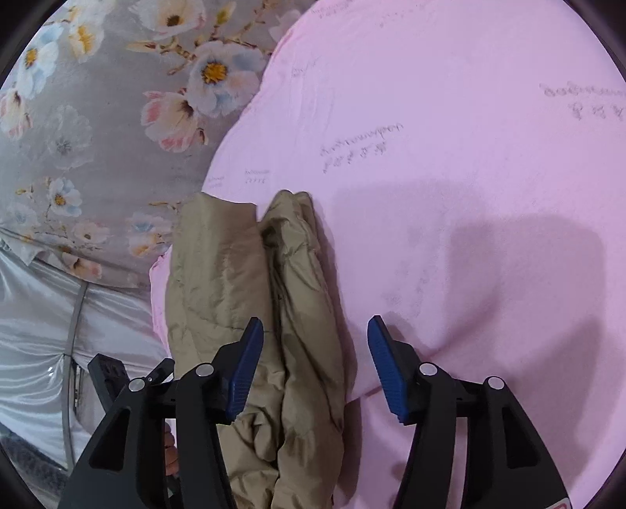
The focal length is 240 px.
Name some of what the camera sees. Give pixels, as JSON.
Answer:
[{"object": "jacket", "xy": [274, 313]}]

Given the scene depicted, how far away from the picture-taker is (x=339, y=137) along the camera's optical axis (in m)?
0.21

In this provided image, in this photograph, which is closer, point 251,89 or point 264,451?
point 264,451

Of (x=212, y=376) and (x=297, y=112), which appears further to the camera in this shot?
(x=297, y=112)

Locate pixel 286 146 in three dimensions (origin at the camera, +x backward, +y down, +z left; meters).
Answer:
(-0.307, -0.161, 0.039)

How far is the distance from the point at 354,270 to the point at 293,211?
0.221ft

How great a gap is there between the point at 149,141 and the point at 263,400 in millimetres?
688

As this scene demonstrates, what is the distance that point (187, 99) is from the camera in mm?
445

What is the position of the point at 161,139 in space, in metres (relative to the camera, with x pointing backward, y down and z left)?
(-0.501, -0.336, 0.419)

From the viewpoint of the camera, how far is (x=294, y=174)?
26.7cm

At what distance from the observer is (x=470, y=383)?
0.228 ft

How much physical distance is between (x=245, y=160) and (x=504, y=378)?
48.7cm

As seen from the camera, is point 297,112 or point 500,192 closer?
point 500,192

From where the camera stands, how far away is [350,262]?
0.16 m

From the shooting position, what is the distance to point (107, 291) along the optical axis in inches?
28.38

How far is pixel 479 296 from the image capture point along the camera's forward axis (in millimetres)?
90

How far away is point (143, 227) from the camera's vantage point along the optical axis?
0.72m

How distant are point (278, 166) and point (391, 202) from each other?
0.21 m
